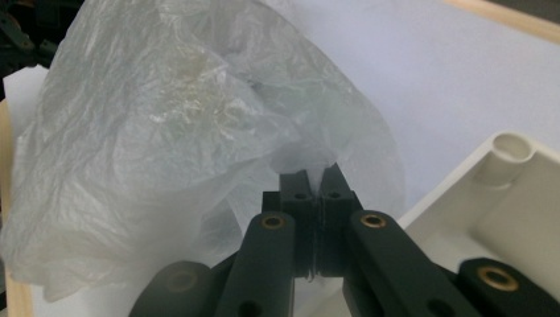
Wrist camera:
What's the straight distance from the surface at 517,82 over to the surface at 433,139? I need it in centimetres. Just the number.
10.1

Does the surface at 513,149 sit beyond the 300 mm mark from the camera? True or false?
False

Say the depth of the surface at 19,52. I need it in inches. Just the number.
8.3

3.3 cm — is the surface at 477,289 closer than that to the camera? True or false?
False

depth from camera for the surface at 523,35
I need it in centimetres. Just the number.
28.8

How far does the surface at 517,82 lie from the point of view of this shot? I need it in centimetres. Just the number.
25.7

